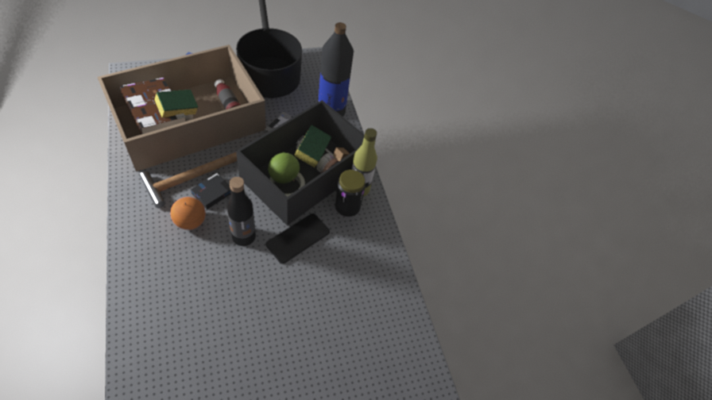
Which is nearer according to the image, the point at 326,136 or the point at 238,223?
the point at 238,223

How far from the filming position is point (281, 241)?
1.251m

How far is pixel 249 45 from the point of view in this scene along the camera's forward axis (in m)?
1.576

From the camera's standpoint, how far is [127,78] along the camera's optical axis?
1390 mm

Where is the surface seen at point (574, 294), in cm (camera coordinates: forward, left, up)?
(210.5, -93.5, -40.7)

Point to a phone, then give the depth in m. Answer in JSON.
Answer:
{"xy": [297, 238], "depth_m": 1.262}

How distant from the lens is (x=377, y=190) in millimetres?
1389

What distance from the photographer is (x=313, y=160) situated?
132.7 cm

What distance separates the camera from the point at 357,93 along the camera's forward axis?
2.656 meters

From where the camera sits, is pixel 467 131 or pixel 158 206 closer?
pixel 158 206

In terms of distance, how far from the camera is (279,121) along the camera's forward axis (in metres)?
1.460

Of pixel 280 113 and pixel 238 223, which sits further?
pixel 280 113

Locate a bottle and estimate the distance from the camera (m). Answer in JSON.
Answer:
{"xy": [336, 70], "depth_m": 1.361}

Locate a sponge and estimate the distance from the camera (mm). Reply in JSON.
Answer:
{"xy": [312, 146], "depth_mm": 1335}

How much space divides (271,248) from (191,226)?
202 mm

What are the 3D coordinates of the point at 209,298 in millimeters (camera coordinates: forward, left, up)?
(1152, 344, -232)

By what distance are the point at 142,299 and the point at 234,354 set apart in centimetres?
25.3

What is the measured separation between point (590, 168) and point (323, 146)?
1762mm

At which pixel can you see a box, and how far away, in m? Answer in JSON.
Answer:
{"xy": [211, 190], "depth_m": 1.298}

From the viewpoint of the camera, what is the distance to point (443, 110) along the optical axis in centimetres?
265.8

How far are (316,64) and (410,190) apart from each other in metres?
0.871
